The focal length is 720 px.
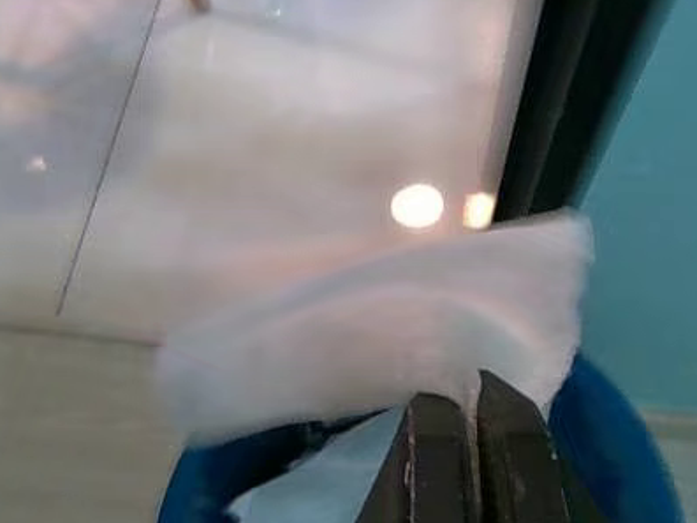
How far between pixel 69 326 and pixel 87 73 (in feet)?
1.096

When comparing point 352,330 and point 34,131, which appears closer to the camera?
point 352,330

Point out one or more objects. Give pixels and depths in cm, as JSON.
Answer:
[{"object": "white tissue", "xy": [377, 328], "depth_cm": 11.7}]

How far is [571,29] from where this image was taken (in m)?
0.255

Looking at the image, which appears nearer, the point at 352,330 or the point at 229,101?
the point at 352,330

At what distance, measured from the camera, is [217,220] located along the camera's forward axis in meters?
0.833

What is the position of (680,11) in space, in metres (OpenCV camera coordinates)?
(0.108, -0.081, 0.230)

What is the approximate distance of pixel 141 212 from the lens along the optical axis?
2.774 feet

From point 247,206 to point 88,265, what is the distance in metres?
0.190

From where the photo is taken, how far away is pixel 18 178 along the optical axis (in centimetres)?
87.8

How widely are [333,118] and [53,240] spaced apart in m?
0.356

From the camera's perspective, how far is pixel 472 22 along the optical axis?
0.933 m

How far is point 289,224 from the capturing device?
825 millimetres

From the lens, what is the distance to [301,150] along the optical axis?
0.865 metres

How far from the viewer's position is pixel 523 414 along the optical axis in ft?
0.268

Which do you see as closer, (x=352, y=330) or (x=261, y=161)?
(x=352, y=330)

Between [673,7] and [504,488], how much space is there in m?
0.209

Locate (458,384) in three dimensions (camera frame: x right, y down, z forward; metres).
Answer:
(0.017, 0.019, 0.109)
